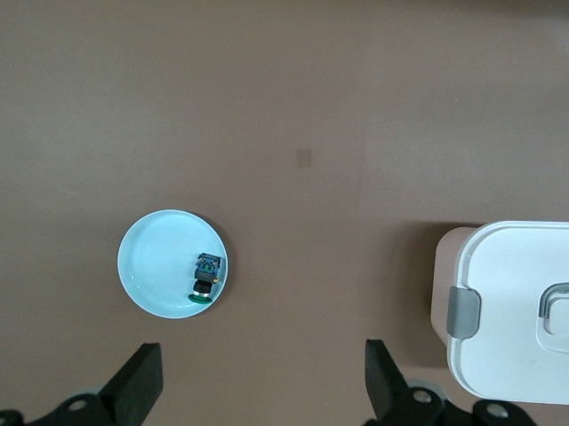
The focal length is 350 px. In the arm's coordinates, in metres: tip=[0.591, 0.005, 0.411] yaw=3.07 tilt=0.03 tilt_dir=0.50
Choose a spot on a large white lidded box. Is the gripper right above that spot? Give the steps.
Large white lidded box: pixel (521, 310)
Where the gripper would land: (287, 228)
Gap right in the picture ≈ 0.298 m
Gap up in the picture ≈ -0.088 m
Picture right, in the arm's axes = (cos(yaw), sin(yaw)) = (cos(3.07), sin(3.07)) = (-0.997, 0.072)
Picture up, in the arm's axes = (-sin(yaw), cos(yaw)) = (-0.072, -0.997)
Move = gap right × picture right + gap up × picture up = 0.298 × (-0.997, 0.072) + (-0.088) × (-0.072, -0.997) = (-0.291, 0.109) m
Goal = tip + move = (0.591, 0.005) + (-0.291, 0.109) = (0.300, 0.114) m
Length of the move = √((-0.291)² + 0.109²) = 0.311 m
Lined up (within 0.02 m)? 0.311 ≥ 0.02, so no
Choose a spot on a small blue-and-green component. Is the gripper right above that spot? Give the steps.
Small blue-and-green component: pixel (207, 275)
Where the gripper would land: (287, 228)
Gap right in the picture ≈ -0.129 m
Gap up in the picture ≈ -0.070 m
Picture right, in the arm's axes = (cos(yaw), sin(yaw)) = (cos(3.07), sin(3.07)) = (-0.997, 0.072)
Picture up, in the arm's axes = (-sin(yaw), cos(yaw)) = (-0.072, -0.997)
Move = gap right × picture right + gap up × picture up = -0.129 × (-0.997, 0.072) + (-0.070) × (-0.072, -0.997) = (0.134, 0.061) m
Goal = tip + move = (0.591, 0.005) + (0.134, 0.061) = (0.725, 0.066) m
Length of the move = √(0.134² + 0.061²) = 0.147 m
Lined up (within 0.02 m)? 0.147 ≥ 0.02, so no
